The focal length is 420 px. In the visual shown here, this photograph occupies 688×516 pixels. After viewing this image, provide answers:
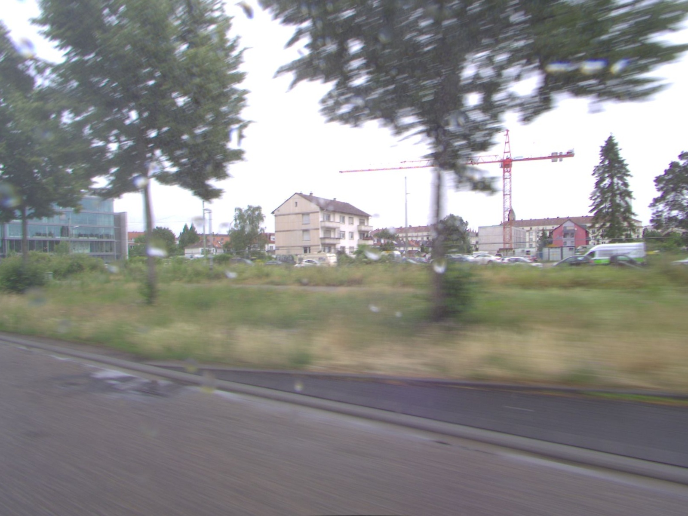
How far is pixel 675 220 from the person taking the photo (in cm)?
6158

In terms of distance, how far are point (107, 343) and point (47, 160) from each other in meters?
15.7

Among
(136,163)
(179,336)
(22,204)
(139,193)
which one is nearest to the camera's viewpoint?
(179,336)

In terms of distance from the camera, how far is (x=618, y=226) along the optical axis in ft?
207

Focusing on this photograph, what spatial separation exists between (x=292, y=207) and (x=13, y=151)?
2267 inches

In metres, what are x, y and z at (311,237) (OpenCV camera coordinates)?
(-5.68, -3.47, 73.75)

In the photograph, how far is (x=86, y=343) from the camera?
8363 millimetres

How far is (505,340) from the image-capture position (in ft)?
21.6

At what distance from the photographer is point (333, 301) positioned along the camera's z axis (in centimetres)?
1249

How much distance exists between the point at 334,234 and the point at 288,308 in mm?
66731

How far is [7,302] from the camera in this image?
1341 cm

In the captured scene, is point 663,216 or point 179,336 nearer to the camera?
point 179,336

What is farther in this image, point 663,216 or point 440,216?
point 663,216

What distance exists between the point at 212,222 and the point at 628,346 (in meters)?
24.8

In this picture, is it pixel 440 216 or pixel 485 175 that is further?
pixel 485 175

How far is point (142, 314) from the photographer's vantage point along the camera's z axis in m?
10.8

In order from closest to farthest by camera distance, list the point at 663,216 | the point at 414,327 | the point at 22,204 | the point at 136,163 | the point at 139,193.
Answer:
the point at 414,327 < the point at 139,193 < the point at 136,163 < the point at 22,204 < the point at 663,216

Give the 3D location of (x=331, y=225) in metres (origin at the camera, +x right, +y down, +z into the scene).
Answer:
(-2.07, -5.51, 74.24)

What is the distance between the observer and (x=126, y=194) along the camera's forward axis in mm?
13997

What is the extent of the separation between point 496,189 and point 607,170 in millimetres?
65506

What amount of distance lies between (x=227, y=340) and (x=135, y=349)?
5.92 feet

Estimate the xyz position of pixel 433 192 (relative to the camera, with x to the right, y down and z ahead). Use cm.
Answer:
(179, -125, 839)

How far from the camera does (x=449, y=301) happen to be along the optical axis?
8.06 m
